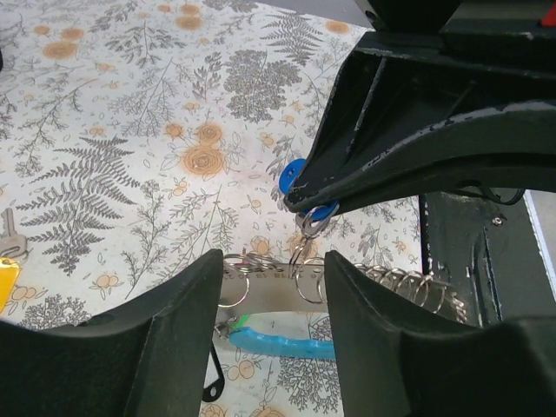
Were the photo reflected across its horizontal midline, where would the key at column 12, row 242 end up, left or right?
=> Left
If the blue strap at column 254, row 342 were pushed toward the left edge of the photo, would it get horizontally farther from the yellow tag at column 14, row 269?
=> No
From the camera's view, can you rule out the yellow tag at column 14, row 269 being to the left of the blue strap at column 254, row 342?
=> No
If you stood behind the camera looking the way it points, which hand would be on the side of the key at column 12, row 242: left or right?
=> Left
